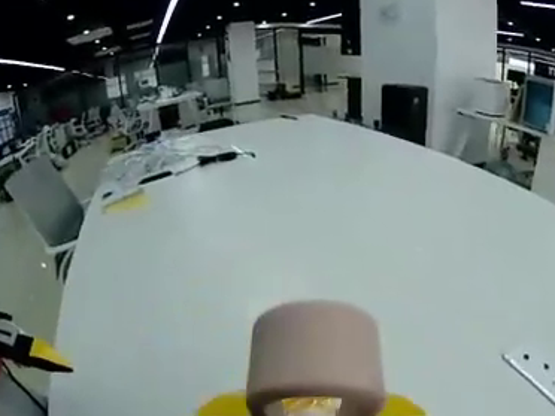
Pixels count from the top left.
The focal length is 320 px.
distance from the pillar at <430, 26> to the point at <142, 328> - 2.90 metres
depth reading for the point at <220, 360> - 0.36 metres
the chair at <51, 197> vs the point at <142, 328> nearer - the point at <142, 328>
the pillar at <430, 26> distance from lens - 2.17 metres
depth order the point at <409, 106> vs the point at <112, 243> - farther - the point at <409, 106>
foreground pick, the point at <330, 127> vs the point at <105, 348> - the point at <105, 348>
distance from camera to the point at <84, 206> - 1.51 metres
